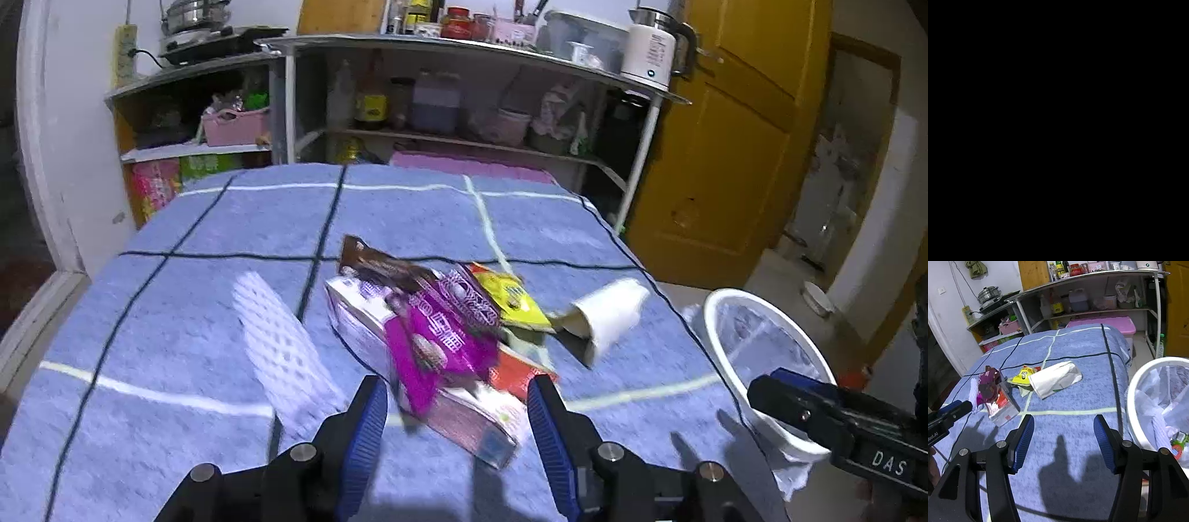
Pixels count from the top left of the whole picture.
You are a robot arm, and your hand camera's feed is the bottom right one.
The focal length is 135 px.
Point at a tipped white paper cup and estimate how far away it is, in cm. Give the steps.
Location: (1057, 377)
Endpoints: (1033, 388), (1078, 367)
Apparent span = √((1078 - 1033)² + (388 - 367)²) = 50 px
Actual span ≈ 8.6 cm
Distance = focal length · actual span / apparent span = 135 · 8.6 / 50 = 23.2 cm
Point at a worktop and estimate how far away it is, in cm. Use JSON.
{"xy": [1075, 395], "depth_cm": 23.1}
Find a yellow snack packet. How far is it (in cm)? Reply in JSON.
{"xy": [1023, 377], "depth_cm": 27.9}
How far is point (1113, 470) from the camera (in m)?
0.06
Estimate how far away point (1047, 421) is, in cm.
20.8
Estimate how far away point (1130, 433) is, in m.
0.16
